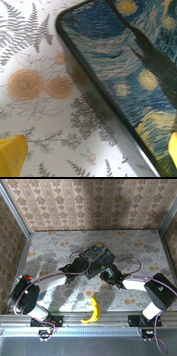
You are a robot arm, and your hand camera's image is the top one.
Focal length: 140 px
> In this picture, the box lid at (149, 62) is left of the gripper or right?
Right.
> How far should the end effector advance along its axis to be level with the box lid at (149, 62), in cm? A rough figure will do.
3 cm.
